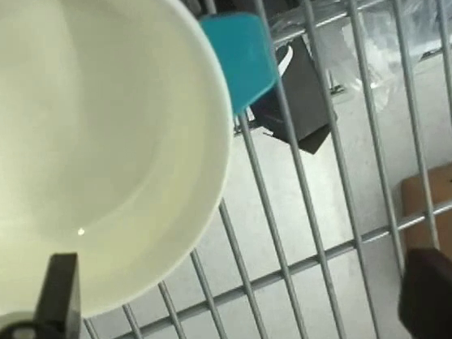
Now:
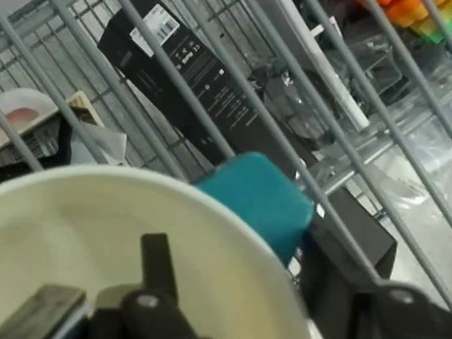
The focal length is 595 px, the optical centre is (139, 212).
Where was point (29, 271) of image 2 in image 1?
[4, 33]
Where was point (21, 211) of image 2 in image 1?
out of view
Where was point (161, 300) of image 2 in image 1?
on the gripper
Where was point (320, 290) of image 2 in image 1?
moved
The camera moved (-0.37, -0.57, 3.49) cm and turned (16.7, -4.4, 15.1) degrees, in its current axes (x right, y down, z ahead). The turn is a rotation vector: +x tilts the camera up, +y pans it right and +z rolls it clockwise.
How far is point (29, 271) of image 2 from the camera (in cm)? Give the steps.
In image 1: (4, 33)
Lens distortion: small
Corrected for the turn = (4, 33) rotated by (-16.7, 4.4, -15.1) degrees = (37, 244)
Shift in y = 244 - 271 = -27 px
Pixels from centre = 244 - 212 = 32 px
Depth = (focal length * move down - pixels from centre * move ahead) / shift = (595 * (-0.57) - 32 * 3.49) / (-27) = (-339.15 - 111.68) / (-27) = -450.83 / (-27) = 16.7 cm
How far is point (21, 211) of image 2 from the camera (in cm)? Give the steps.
In image 1: out of view, so can't triangulate
Estimated depth ~ 15.7 cm
